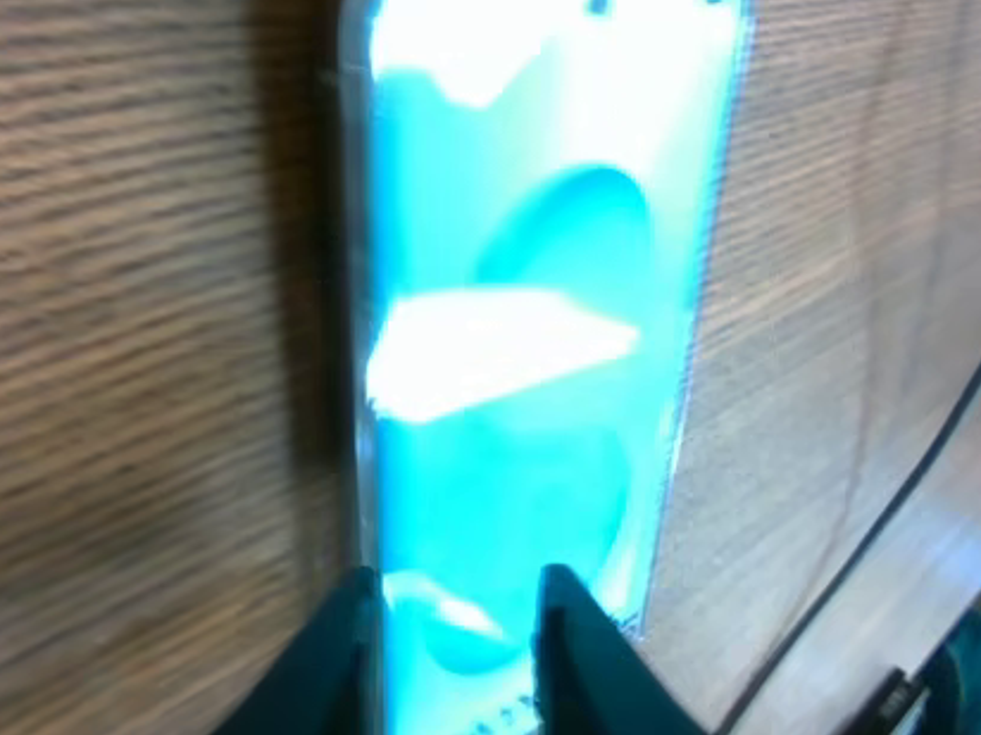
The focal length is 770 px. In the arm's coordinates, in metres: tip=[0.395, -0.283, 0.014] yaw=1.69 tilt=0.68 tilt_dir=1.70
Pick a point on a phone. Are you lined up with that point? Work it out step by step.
Phone: pixel (541, 65)
Spot straight below the gripper: (389, 540)
Gap right in the picture: about 0.021 m
Gap up in the picture: about 0.061 m
Picture right, in the arm's axes = (cos(yaw), sin(yaw)) = (cos(1.69), sin(1.69)) = (-0.119, 0.993)
Picture up, in the arm's axes = (-sin(yaw), cos(yaw)) = (-0.993, -0.119)
Move = gap right * picture right + gap up * picture up = 0.021 * (-0.119, 0.993) + 0.061 * (-0.993, -0.119) = (-0.063, 0.014) m
Target = tip + move = (0.395, -0.283) + (-0.063, 0.014) = (0.332, -0.269) m
Length of the move = sqrt((-0.063)^2 + 0.014^2) = 0.065 m
Lined up (within 0.02 m)? 0.065 >= 0.02, so no
